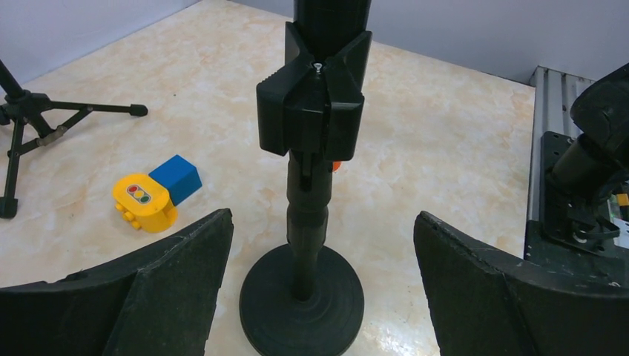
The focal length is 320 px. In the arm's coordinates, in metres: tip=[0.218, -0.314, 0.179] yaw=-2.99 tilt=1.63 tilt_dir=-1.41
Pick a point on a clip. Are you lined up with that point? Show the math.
Clip: pixel (311, 104)
Where the gripper would land if it went straight down: (319, 219)
Gap right in the picture ≈ -0.005 m
Gap up in the picture ≈ 0.009 m
Picture right, in the arm's axes = (cos(yaw), sin(yaw)) = (cos(-2.99), sin(-2.99)) = (-0.989, -0.151)
Picture up, in the arm's axes = (-sin(yaw), cos(yaw)) = (0.151, -0.989)
Move = gap right × picture right + gap up × picture up = -0.005 × (-0.989, -0.151) + 0.009 × (0.151, -0.989) = (0.006, -0.008) m
Goal = tip + move = (0.218, -0.314) + (0.006, -0.008) = (0.224, -0.322) m
Distance to move = √(0.006² + (-0.008)²) = 0.010 m
Lined up (within 0.02 m)? 0.010 < 0.02, so yes
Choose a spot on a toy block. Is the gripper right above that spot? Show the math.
Toy block: pixel (144, 201)
Where the gripper would land if it went straight down: (319, 219)
Gap right in the picture ≈ -0.168 m
Gap up in the picture ≈ 0.109 m
Picture right, in the arm's axes = (cos(yaw), sin(yaw)) = (cos(-2.99), sin(-2.99)) = (-0.989, -0.151)
Picture up, in the arm's axes = (-sin(yaw), cos(yaw)) = (0.151, -0.989)
Move = gap right × picture right + gap up × picture up = -0.168 × (-0.989, -0.151) + 0.109 × (0.151, -0.989) = (0.183, -0.082) m
Goal = tip + move = (0.218, -0.314) + (0.183, -0.082) = (0.401, -0.396) m
Distance to move = √(0.183² + (-0.082)²) = 0.201 m
Lined up (within 0.02 m)? 0.201 ≥ 0.02, so no
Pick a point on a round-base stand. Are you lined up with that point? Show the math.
Round-base stand: pixel (304, 297)
Where the gripper would land if it went straight down: (319, 219)
Gap right in the picture ≈ -0.007 m
Gap up in the picture ≈ 0.024 m (as if seen from straight overhead; perspective puts the point's pixel below the landing spot)
Picture right, in the arm's axes = (cos(yaw), sin(yaw)) = (cos(-2.99), sin(-2.99)) = (-0.989, -0.151)
Picture up, in the arm's axes = (-sin(yaw), cos(yaw)) = (0.151, -0.989)
Move = gap right × picture right + gap up × picture up = -0.007 × (-0.989, -0.151) + 0.024 × (0.151, -0.989) = (0.011, -0.023) m
Goal = tip + move = (0.218, -0.314) + (0.011, -0.023) = (0.229, -0.337) m
Distance to move = √(0.011² + (-0.023)²) = 0.025 m
Lined up (within 0.02 m)? 0.025 ≥ 0.02, so no
